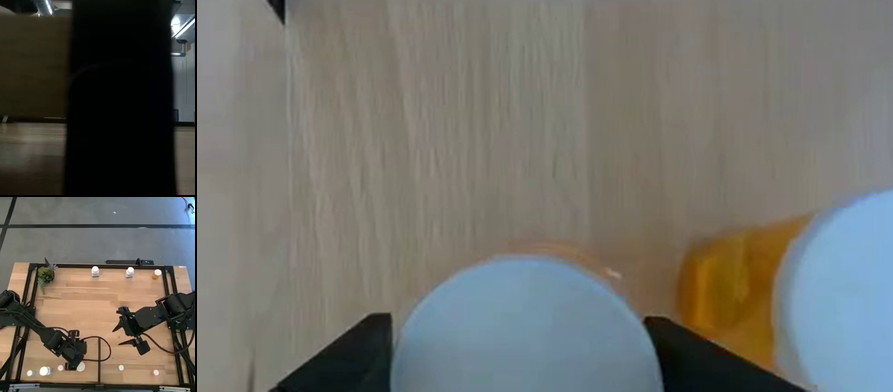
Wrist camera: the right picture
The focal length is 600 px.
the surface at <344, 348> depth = 8.7 cm
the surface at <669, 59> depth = 18.3 cm
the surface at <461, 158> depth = 17.1 cm
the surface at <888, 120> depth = 19.0 cm
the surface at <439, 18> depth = 17.4 cm
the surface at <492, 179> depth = 17.1 cm
